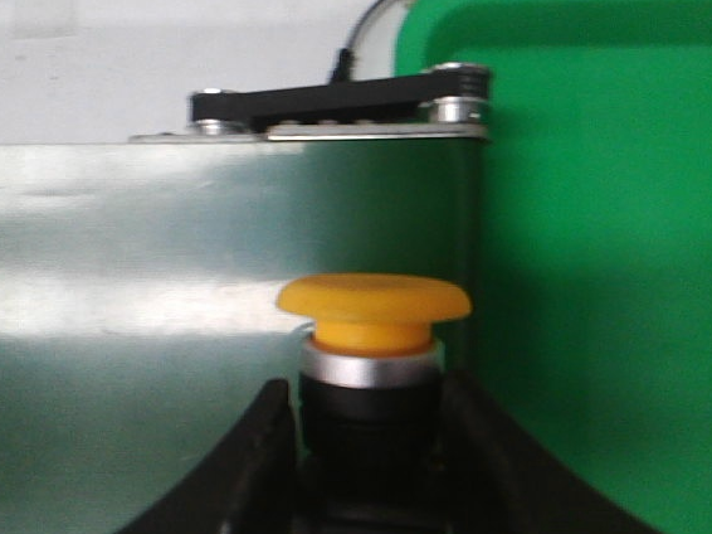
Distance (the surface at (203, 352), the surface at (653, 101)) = 0.230 m
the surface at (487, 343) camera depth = 0.281 m
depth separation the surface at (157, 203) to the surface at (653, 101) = 0.077 m
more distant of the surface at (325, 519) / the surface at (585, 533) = The surface at (325, 519)
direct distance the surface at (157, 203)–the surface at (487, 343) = 0.155 m
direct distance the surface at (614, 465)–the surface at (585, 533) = 0.239 m
